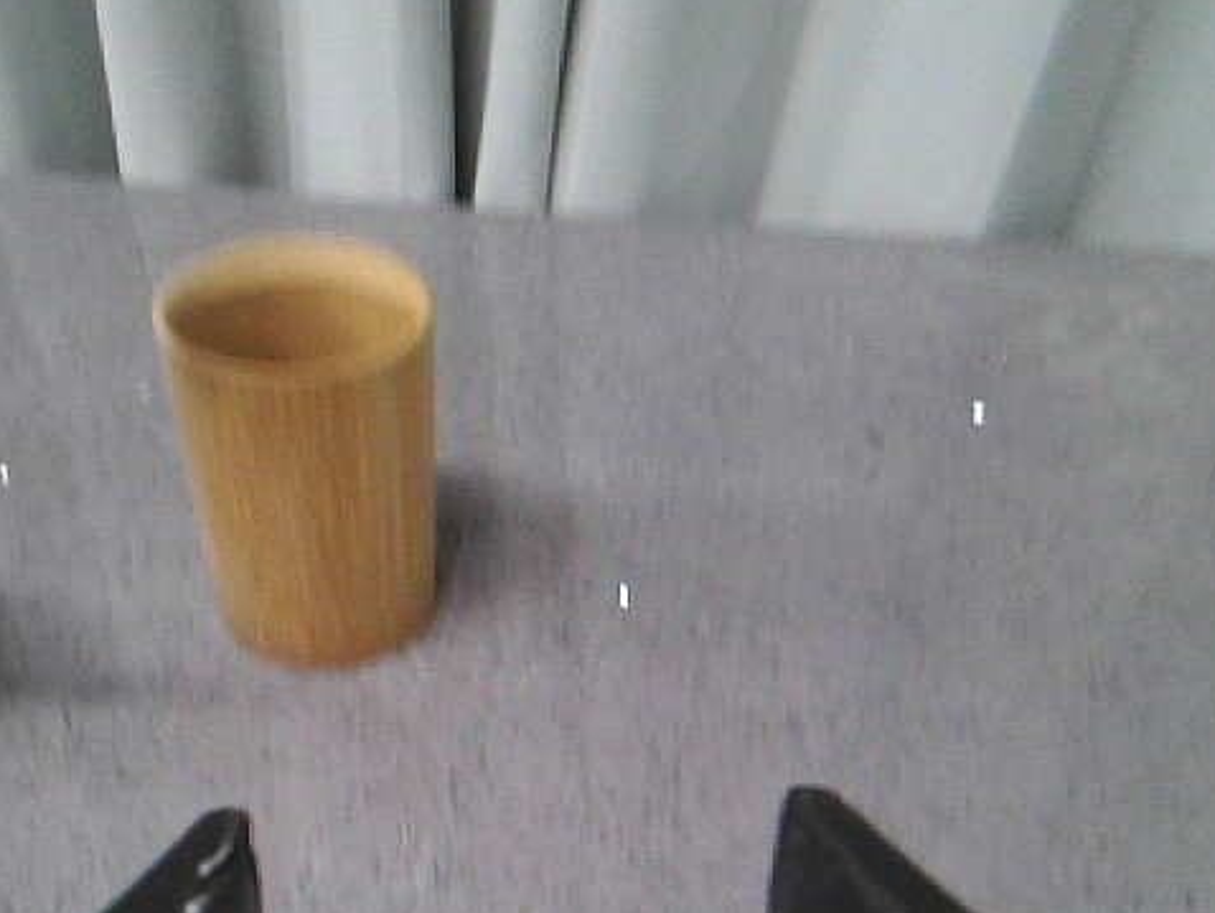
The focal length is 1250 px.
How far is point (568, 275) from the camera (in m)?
0.639
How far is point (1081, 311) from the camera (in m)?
0.625
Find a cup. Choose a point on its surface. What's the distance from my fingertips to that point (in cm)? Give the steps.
Where the fingertips would meet: pixel (542, 894), depth: about 11.7 cm
Cup: pixel (296, 336), depth: about 41.2 cm
Ahead = object depth - fingertip depth = 41.2 - 11.7 = 29.5 cm
Right of the fingertips: about -7.4 cm
Down from the fingertips: about -10.2 cm
Straight-line distance = sqrt(ahead^2 + right^2 + down^2) = sqrt(29.5^2 + (-7.4)^2 + (-10.2)^2) = 32.1 cm
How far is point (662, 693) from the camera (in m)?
0.434
